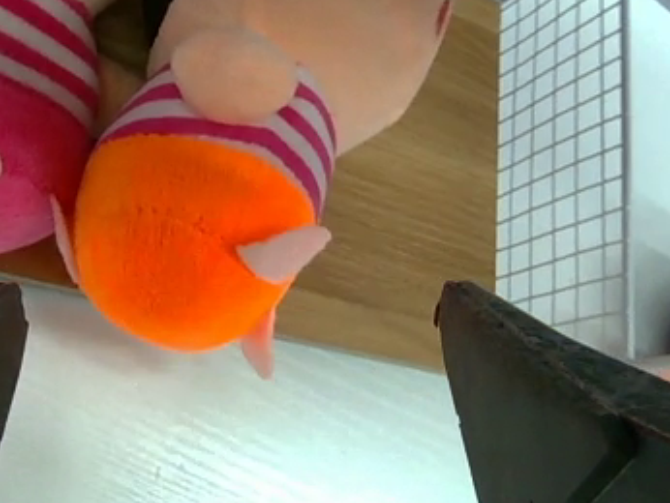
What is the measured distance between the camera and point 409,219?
1.061 feet

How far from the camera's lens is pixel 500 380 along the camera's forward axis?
11.8cm

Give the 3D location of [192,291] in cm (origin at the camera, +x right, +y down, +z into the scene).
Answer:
(-3.5, 1.0, 18.5)

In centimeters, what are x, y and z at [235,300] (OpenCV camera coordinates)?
(-2.6, 1.2, 19.2)

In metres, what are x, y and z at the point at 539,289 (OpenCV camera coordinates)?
(0.095, 0.017, 0.367)

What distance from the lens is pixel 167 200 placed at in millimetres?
177

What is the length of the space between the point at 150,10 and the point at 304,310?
0.410ft

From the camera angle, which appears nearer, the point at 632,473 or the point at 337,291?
the point at 632,473

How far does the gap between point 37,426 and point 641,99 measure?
1.191 ft

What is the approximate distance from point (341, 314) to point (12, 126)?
0.154m

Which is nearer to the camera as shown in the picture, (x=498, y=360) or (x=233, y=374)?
(x=498, y=360)

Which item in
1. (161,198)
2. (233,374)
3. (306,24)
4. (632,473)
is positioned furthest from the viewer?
(233,374)

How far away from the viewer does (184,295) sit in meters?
0.185

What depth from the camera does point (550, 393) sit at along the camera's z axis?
0.098 metres

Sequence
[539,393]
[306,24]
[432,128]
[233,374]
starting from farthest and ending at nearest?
[432,128] → [233,374] → [306,24] → [539,393]

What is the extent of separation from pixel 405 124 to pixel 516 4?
109 millimetres

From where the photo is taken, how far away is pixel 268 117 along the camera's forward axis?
19.0cm

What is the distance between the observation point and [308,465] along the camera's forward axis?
0.951 feet

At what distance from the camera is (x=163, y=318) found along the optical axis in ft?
0.628

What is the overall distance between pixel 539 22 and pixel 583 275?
5.20 inches

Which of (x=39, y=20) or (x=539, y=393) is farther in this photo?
(x=39, y=20)

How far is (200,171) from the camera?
179 millimetres

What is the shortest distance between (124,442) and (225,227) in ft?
0.374
